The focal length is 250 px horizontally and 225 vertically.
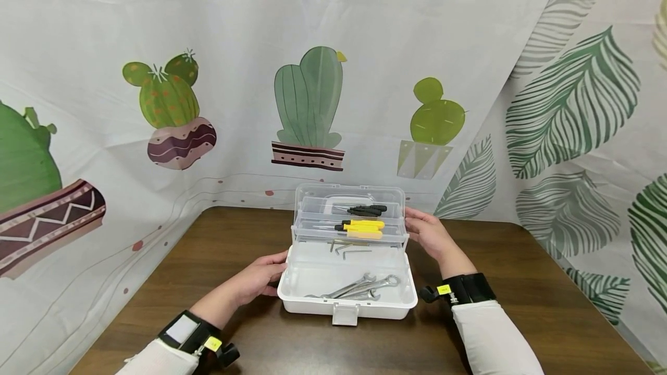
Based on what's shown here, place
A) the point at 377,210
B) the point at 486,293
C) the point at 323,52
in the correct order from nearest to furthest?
the point at 486,293
the point at 323,52
the point at 377,210

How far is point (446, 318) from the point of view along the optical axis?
511 mm

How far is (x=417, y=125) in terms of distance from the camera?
0.579 metres

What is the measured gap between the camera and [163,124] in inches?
20.46

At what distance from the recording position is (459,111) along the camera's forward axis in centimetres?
55.1

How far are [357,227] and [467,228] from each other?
39.2 centimetres

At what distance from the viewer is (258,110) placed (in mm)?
579

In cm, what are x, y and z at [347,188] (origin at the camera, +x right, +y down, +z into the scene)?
(2.3, 0.2, 63.6)

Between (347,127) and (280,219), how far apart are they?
0.369 meters

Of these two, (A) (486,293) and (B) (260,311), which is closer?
(A) (486,293)

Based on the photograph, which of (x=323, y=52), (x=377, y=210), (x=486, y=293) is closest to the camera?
(x=486, y=293)

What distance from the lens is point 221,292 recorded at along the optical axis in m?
0.431

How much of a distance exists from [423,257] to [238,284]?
0.452 meters

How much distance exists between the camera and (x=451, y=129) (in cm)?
57.8

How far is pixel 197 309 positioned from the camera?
41.0 centimetres

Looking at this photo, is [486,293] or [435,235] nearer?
[486,293]

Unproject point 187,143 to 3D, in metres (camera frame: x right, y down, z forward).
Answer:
(-0.350, -0.116, 0.580)

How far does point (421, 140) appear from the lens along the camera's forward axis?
0.602 m

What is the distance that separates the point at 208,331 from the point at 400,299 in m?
0.367

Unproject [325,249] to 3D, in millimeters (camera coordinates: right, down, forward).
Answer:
(-31, 163, 598)

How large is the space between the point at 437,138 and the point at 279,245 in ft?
1.649

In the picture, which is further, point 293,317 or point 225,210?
point 225,210

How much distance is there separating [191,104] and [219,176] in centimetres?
22.6
